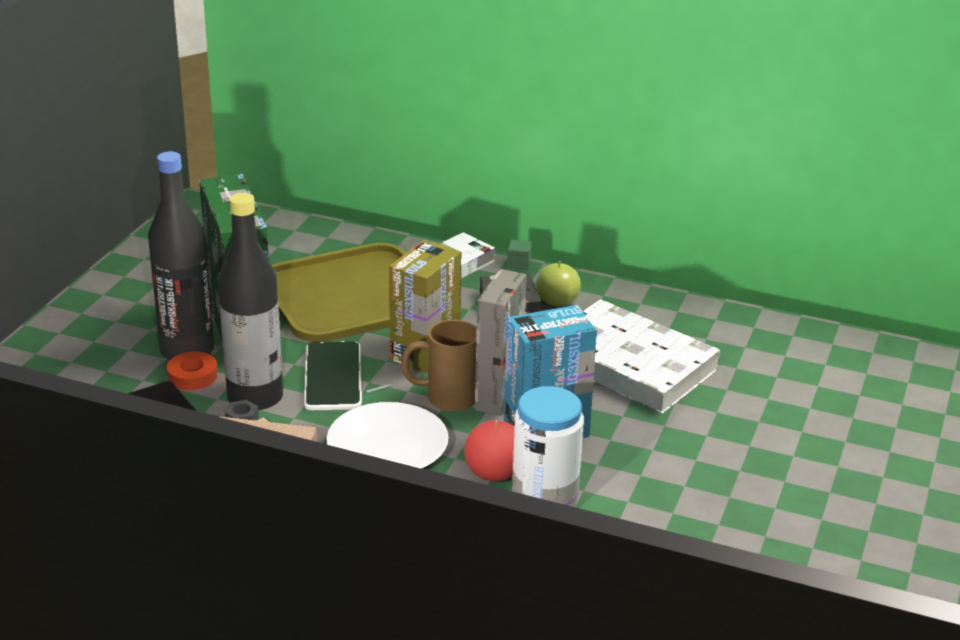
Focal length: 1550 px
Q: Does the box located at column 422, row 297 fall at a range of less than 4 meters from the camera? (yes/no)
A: yes
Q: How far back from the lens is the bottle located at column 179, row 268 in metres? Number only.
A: 2.10
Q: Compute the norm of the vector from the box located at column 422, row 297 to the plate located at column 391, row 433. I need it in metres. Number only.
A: 0.19
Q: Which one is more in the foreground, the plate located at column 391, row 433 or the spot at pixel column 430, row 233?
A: plate located at column 391, row 433
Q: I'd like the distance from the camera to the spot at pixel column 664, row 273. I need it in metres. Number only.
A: 2.53
